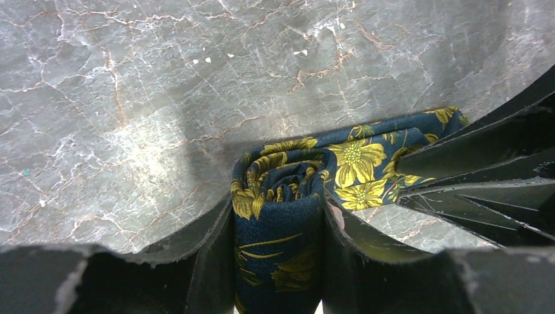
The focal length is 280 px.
- Can you tell how far the spot at pixel <529, 216> is from the camera? I need it in cm.
- 14.8 centimetres.
- Estimate the distance from the camera to the spot at pixel <350, 157>. I need it in cm.
- 19.2 centimetres.
- How far is the spot at pixel <276, 149> away from the spot at pixel <208, 221>? I need it in cm.
- 8.9 centimetres.
